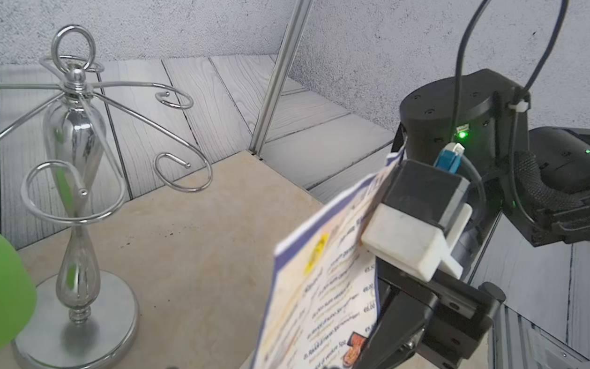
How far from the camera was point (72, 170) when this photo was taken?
0.724 feet

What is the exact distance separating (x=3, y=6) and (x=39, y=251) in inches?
12.13

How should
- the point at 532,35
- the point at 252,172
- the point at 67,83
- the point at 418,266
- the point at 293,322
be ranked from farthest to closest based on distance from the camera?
1. the point at 252,172
2. the point at 532,35
3. the point at 67,83
4. the point at 418,266
5. the point at 293,322

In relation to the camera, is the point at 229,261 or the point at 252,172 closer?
the point at 229,261

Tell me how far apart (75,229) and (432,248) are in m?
0.32

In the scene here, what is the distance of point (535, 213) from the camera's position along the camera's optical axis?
0.25 metres

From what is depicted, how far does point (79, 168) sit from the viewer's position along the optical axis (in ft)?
0.78

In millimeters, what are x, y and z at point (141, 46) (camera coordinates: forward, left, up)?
(461, 239, 200)

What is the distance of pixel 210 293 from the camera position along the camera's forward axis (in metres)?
0.49

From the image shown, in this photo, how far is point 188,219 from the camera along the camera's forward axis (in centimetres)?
59.7

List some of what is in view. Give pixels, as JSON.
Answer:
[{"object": "chrome wire glass stand", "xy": [75, 134]}]

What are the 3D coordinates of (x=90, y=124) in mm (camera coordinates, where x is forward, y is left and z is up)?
(234, 167, 46)

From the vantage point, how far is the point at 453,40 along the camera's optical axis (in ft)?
2.31

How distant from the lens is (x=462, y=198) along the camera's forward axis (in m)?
0.15

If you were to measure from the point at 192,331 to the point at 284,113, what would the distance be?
612mm

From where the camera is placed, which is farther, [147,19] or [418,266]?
[147,19]

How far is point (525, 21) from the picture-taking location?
2.149ft

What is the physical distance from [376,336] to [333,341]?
0.160 ft
